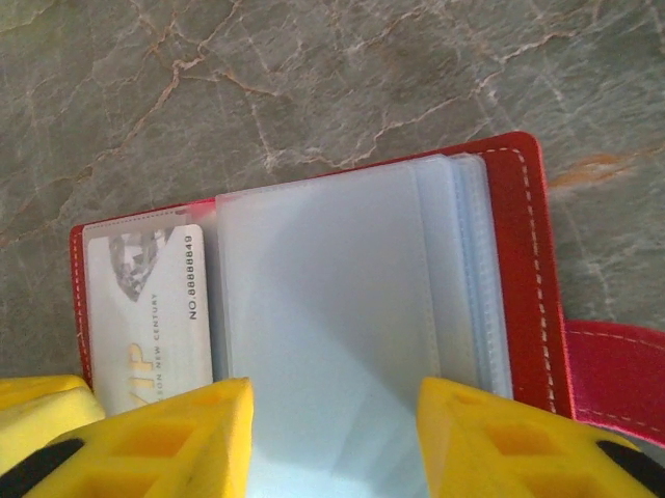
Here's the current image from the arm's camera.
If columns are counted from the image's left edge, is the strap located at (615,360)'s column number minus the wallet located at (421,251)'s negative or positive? positive
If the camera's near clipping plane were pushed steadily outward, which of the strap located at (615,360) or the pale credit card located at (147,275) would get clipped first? the strap
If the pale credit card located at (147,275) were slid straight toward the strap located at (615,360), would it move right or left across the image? right
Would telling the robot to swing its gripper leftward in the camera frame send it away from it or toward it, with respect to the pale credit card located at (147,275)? toward it
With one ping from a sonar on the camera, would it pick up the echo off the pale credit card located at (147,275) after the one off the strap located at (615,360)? yes
